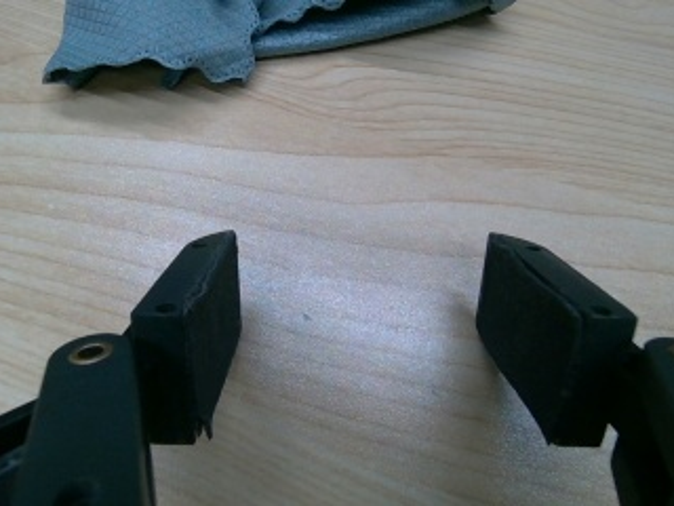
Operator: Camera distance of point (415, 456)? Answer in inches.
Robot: 3.7
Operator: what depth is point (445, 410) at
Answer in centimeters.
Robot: 9.8
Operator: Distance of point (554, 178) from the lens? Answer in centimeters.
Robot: 13.0
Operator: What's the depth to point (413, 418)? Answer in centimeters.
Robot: 9.7
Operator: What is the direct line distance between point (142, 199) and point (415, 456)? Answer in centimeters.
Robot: 9.3
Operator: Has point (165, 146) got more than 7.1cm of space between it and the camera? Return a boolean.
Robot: true
